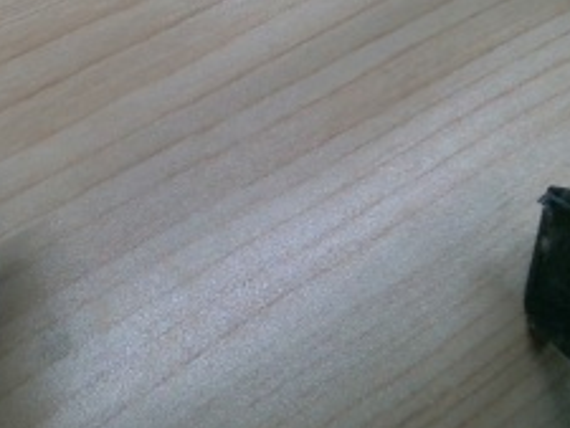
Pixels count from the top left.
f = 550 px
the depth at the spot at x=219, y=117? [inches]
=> 4.4 inches
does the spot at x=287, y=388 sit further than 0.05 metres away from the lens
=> yes
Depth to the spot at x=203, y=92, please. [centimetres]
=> 11.3 centimetres
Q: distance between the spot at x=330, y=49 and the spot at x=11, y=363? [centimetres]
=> 8.9 centimetres
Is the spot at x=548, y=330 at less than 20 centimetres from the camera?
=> yes
